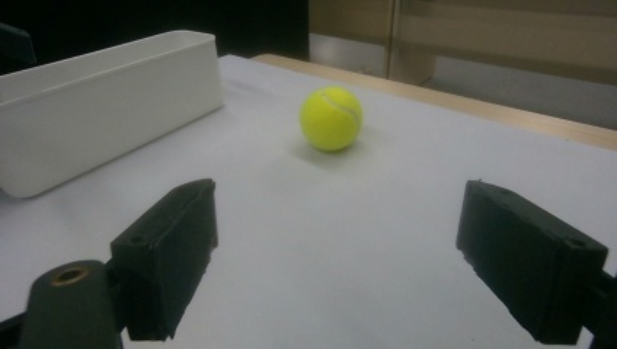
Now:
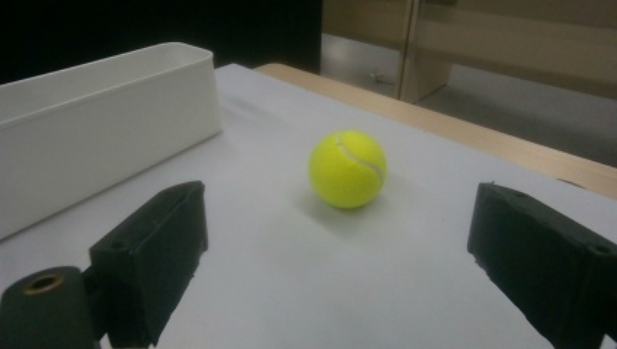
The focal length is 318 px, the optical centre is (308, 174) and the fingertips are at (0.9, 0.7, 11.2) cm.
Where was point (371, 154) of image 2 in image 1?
[349, 102]
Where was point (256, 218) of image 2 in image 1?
[258, 163]
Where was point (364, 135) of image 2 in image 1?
[343, 89]
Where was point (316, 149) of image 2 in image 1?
[304, 102]
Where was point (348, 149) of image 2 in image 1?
[329, 98]
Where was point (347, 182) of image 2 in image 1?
[329, 124]
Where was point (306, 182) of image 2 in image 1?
[298, 134]
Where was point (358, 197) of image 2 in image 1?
[340, 137]
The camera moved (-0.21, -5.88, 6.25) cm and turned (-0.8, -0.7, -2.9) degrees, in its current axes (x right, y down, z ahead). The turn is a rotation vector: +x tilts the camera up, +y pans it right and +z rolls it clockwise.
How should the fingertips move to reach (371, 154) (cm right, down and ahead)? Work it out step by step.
Same point in image 1: (349, 102)
Lens distortion: small
Corrected for the turn = (349, 102) rotated by (0.8, 0.7, 2.9) degrees = (357, 99)
Parallax in y = 99 − 154 = -55 px
Pixels from centre = 99 − 174 = -75 px
Depth = (focal length × move down − pixels from centre × move ahead) / parallax = (318 × (-5.88) − (-75) × 6.25) / (-55) = (-1869.84 − (-468.75)) / (-55) = -1401.09 / (-55) = 25.5 cm
Right of the camera = (x − centre x) × depth / focal length = (371 − 308) × 25.5 / 318 = 5.1 cm
Down from the camera = (y − centre y) × depth / focal length = (154 − 174) × 25.5 / 318 = -1.6 cm
From the fingertips = (right, down, depth) − fingertips = (5.1, -1.6, 25.5) − (0.9, 0.7, 11.2) = (4.2, -2.3, 14.3) cm
Between the fingers? no
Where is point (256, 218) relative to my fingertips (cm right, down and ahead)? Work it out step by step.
Same point in image 1: (258, 163)
Lens distortion: small
Corrected for the turn = (258, 163) rotated by (0.8, 0.7, 2.9) degrees = (263, 156)
Parallax in y = 156 − 218 = -62 px
Pixels from centre = 156 − 174 = -18 px
Depth = (focal length × move down − pixels from centre × move ahead) / parallax = (318 × (-5.88) − (-18) × 6.25) / (-62) = (-1869.84 − (-112.5)) / (-62) = -1757.34 / (-62) = 28.3 cm
Right of the camera = (x − centre x) × depth / focal length = (256 − 308) × 28.3 / 318 = -4.6 cm
Down from the camera = (y − centre y) × depth / focal length = (218 − 174) × 28.3 / 318 = 3.9 cm
From the fingertips = (right, down, depth) − fingertips = (-4.6, 3.9, 28.3) − (0.9, 0.7, 11.2) = (-5.5, 3.2, 17.1) cm
Between the fingers? no
